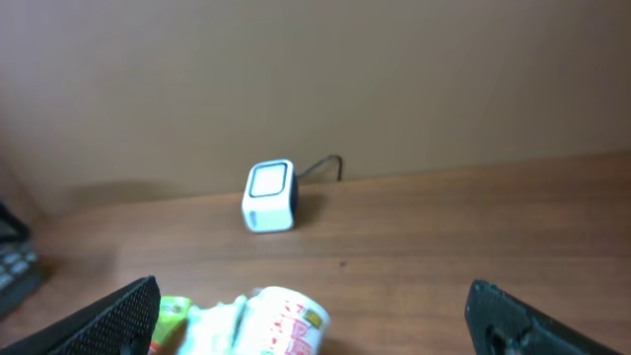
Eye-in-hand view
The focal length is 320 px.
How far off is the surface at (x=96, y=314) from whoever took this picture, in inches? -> About 2.7 inches from the camera.
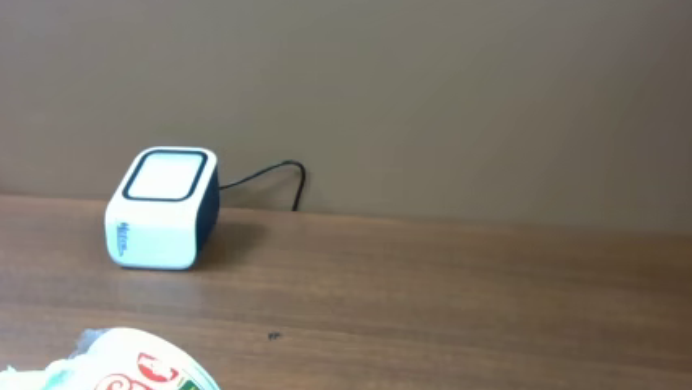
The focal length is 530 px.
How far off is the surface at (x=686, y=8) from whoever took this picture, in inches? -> About 20.3 inches from the camera.
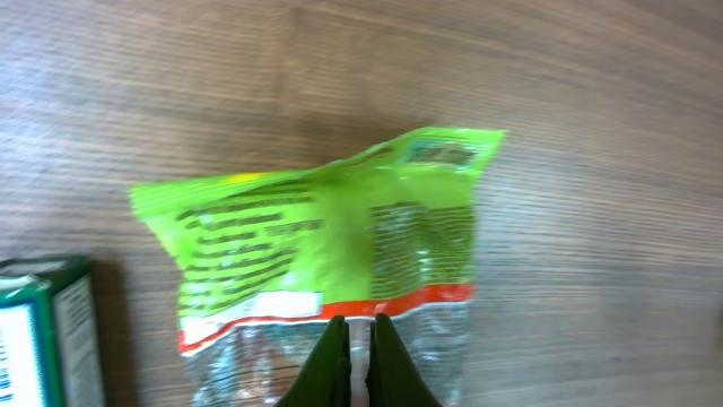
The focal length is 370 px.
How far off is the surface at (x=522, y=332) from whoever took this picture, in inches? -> About 8.4 inches from the camera.
